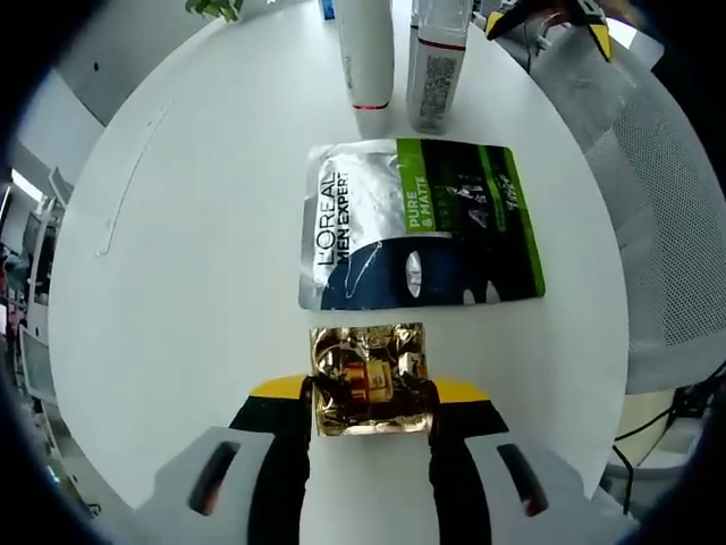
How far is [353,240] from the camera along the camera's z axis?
0.468ft

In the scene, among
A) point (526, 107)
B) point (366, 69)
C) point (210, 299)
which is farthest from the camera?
point (526, 107)

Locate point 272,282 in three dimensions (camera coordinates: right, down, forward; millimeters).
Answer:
(-59, 6, 142)

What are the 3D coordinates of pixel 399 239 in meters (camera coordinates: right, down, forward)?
(0.019, -0.020, 0.140)

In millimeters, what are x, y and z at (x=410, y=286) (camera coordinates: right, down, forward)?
(24, 8, 135)

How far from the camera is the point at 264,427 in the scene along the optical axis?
0.064m

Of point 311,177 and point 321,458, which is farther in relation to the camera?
point 311,177

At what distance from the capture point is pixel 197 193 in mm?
165

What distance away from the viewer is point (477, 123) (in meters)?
0.168

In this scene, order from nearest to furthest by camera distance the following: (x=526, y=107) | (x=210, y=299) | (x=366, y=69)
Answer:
(x=366, y=69)
(x=210, y=299)
(x=526, y=107)

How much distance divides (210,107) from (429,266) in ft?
1.054

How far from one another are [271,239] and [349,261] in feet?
0.185

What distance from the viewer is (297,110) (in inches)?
7.10

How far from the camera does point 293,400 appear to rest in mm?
82

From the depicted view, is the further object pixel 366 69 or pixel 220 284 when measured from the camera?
pixel 220 284

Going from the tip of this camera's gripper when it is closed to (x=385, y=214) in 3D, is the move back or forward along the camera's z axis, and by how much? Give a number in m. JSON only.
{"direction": "forward", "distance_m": 0.020}

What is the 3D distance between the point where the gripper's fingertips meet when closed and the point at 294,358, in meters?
0.041

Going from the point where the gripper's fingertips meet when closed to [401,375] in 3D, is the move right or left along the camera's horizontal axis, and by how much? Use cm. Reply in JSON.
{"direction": "right", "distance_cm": 2.1}

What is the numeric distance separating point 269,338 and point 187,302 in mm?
78

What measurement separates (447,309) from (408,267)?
0.110 ft

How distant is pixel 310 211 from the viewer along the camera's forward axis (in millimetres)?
151

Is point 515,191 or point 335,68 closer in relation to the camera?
point 515,191

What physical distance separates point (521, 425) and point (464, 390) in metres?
0.085

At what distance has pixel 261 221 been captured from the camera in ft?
0.502

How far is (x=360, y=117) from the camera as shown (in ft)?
0.475

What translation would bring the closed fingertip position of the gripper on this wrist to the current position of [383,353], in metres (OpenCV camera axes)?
(0.012, -0.005, 0.005)

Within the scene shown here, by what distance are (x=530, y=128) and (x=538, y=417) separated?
254 mm
